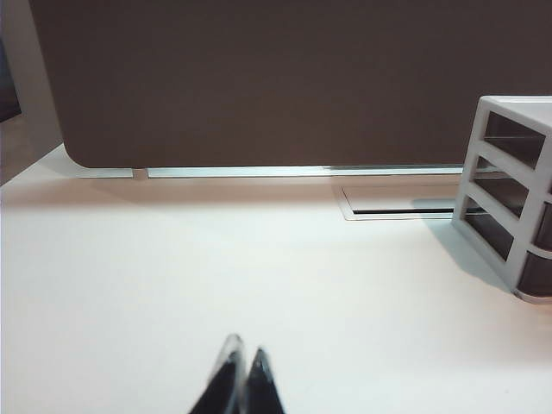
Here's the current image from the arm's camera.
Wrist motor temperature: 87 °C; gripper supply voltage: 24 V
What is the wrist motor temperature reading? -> 87 °C
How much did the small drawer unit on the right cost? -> Can't tell from the photo.
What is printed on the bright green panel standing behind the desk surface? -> The panel is dark brown rather than bright green, and it has no visible print.
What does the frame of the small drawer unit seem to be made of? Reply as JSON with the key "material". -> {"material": "plastic"}
Give me the depth of the spot at pixel (465, 235). Report lengths in meters. -> Roughly 0.468 m.
